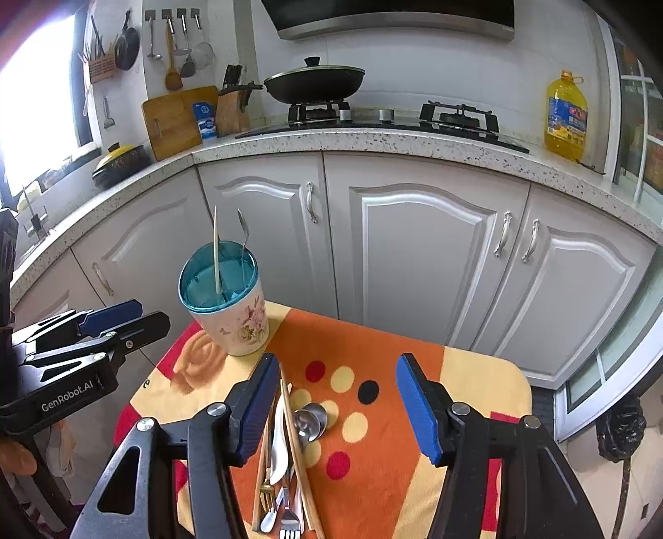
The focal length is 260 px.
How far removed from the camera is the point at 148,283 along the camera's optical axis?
0.617m

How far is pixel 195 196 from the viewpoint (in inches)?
27.49

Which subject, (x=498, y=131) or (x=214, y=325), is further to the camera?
(x=498, y=131)

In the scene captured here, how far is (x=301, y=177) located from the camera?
0.560 metres

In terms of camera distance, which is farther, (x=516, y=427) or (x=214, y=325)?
(x=214, y=325)

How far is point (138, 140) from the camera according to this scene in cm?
67.5

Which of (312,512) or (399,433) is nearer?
(312,512)

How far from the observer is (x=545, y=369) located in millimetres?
611

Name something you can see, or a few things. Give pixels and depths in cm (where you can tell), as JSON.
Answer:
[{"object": "holder", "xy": [232, 315], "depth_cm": 30.8}, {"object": "black pan", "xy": [314, 83], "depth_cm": 53.5}, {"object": "fork", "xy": [289, 518]}, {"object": "metal ladle bowl", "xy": [312, 418], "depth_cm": 28.2}, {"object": "yellow oil bottle", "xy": [567, 120]}]

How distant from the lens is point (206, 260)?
36.0 centimetres

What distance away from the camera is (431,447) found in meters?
0.067

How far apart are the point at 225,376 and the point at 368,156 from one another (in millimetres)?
483

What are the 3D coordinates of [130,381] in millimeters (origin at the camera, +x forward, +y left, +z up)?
(583, 640, -274)

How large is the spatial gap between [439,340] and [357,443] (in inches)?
21.69

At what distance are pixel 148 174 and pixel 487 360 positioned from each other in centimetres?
85.6

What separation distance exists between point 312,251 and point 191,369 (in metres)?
0.457

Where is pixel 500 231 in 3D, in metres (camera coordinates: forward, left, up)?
(0.442, -0.349, 0.132)

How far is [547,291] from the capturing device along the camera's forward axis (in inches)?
18.28
